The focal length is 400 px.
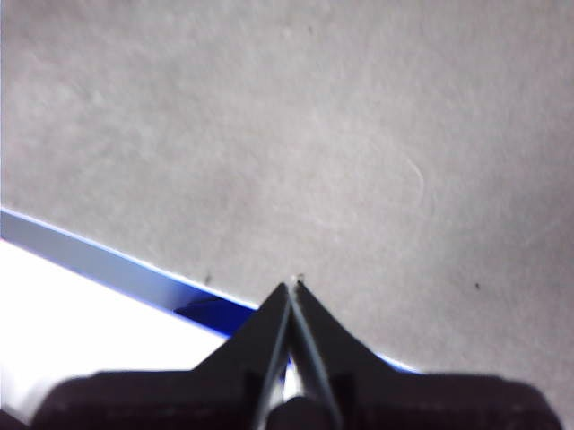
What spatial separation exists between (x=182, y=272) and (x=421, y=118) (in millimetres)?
238

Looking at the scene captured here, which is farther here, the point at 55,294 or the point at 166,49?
the point at 166,49

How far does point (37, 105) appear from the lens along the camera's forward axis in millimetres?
426

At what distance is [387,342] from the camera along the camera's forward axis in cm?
29.6

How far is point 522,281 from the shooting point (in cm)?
28.8

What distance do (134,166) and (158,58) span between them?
0.381 feet

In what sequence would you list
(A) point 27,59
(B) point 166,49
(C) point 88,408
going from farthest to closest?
(A) point 27,59 > (B) point 166,49 > (C) point 88,408

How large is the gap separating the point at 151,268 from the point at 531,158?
320 mm

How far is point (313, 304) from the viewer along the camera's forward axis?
0.11 metres

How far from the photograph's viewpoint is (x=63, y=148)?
40.4cm

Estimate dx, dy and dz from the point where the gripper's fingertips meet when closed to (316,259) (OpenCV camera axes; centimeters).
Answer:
(1.8, 1.1, 18.9)

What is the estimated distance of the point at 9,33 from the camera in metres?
0.47

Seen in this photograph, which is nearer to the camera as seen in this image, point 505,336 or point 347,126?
point 505,336

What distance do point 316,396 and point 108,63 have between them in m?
0.43

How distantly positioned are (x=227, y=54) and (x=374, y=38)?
0.459 feet

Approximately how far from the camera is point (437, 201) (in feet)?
1.03

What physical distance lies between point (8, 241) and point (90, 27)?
241mm

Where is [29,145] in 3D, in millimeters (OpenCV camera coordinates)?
(-270, -70, 414)

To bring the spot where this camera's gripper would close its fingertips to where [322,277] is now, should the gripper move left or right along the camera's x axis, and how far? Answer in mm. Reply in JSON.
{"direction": "right", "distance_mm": 22}

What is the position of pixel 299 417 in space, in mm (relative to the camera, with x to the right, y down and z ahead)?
(1, 38, 76)

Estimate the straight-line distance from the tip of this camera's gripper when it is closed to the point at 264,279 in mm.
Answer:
197

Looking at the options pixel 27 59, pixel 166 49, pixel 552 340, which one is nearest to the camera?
pixel 552 340

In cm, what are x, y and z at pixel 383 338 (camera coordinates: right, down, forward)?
(6.6, 9.2, 29.8)

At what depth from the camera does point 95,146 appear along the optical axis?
1.300 ft

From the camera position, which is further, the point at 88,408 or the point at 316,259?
the point at 316,259

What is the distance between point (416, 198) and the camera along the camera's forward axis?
31.9 cm

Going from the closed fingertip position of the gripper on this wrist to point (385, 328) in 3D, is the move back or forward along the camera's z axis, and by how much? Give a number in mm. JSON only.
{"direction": "forward", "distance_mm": 165}
